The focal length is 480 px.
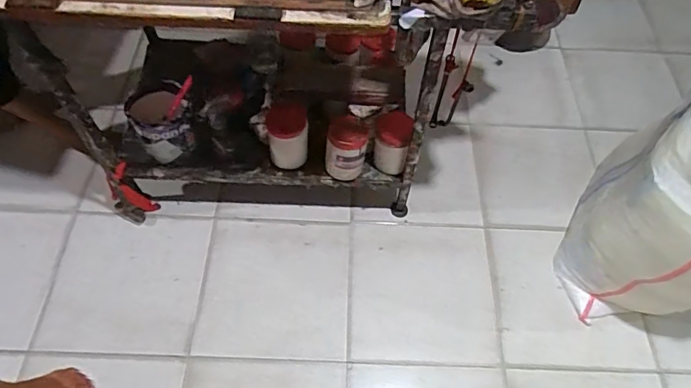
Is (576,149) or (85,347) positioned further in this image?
(576,149)

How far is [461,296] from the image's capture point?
134.3 cm

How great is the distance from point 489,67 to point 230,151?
1.102m

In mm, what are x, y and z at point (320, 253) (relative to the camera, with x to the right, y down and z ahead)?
(-73, 170, 1389)

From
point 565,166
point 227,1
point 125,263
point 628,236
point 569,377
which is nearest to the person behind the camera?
point 227,1

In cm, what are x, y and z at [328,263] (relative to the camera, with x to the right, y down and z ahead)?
(-4.7, 19.7, 136.3)

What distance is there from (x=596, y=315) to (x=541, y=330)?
17.1 centimetres

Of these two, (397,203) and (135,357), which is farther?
(397,203)

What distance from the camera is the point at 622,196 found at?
1.162m

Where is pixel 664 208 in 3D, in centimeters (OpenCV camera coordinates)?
(65.5, 2.9, 99.1)

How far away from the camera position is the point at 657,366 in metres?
1.267

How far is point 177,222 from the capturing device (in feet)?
4.763

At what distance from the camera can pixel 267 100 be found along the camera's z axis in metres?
1.371

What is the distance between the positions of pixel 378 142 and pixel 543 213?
601mm

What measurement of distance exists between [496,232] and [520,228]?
0.072 meters

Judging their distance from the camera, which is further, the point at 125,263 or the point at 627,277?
the point at 125,263

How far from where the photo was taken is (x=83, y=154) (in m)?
1.587

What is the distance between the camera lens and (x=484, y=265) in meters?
1.400

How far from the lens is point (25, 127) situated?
157.5cm

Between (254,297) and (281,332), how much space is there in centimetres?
12.5

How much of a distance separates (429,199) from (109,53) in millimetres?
1253

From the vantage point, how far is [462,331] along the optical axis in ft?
4.206

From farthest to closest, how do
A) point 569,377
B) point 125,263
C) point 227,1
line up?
point 125,263 → point 569,377 → point 227,1
